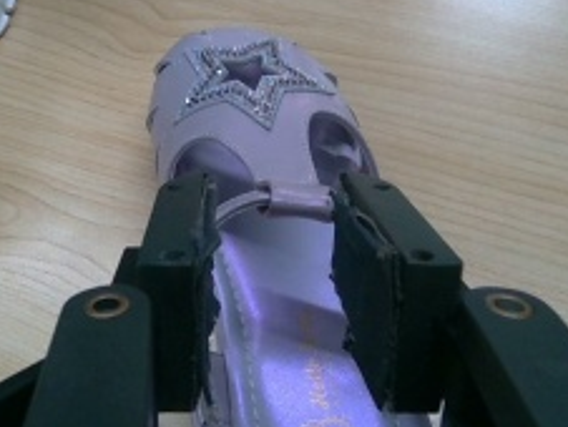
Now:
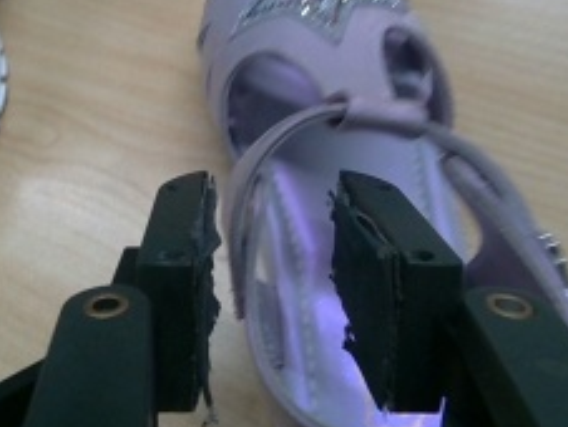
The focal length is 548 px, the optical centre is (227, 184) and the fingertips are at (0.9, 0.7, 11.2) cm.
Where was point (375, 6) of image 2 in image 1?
[304, 91]
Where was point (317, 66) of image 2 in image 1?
[251, 152]
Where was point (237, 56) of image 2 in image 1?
[181, 140]
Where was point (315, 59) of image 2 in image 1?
[249, 145]
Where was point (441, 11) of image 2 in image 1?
[371, 84]
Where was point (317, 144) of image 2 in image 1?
[254, 225]
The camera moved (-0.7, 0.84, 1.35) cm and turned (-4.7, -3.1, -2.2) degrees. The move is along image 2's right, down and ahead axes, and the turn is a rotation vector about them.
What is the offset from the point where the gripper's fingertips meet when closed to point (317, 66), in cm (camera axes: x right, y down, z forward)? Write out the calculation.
Match in image 1: (251, 152)
Lens distortion: small
With the camera's turn undone = (251, 152) rotated by (4.7, 3.1, 2.2) degrees = (283, 108)
Disparity in y = 108 - 66 = 42 px
Pixels from centre = 108 - 184 = -76 px
Depth = (focal length * move down - pixels from centre * move ahead) / disparity = (548 * 0.84 - (-76) * 1.35) / 42 = (460.32 - (-102.6)) / 42 = 562.92 / 42 = 13.4 cm
Right of the camera = (x - centre x) * depth / focal length = (317 - 227) * 13.4 / 548 = 2.2 cm
Down from the camera = (y - centre y) * depth / focal length = (66 - 184) * 13.4 / 548 = -2.9 cm
Offset = (right, down, depth) - fingertips = (2.2, -2.9, 13.4) - (0.9, 0.7, 11.2) = (1.3, -3.6, 2.2) cm
Would closing now pinch that exact spot? no
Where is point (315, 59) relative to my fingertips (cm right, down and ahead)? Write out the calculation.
Match in image 1: (249, 145)
Lens distortion: small
With the camera's turn undone = (249, 145) rotated by (4.7, 3.1, 2.2) degrees = (282, 101)
Disparity in y = 101 - 59 = 42 px
Pixels from centre = 101 - 184 = -83 px
Depth = (focal length * move down - pixels from centre * move ahead) / disparity = (548 * 0.84 - (-83) * 1.35) / 42 = (460.32 - (-112.05)) / 42 = 572.37 / 42 = 13.6 cm
Right of the camera = (x - centre x) * depth / focal length = (315 - 227) * 13.6 / 548 = 2.2 cm
Down from the camera = (y - centre y) * depth / focal length = (59 - 184) * 13.6 / 548 = -3.1 cm
Offset = (right, down, depth) - fingertips = (2.2, -3.1, 13.6) - (0.9, 0.7, 11.2) = (1.3, -3.8, 2.4) cm
Would closing now pinch that exact spot? no
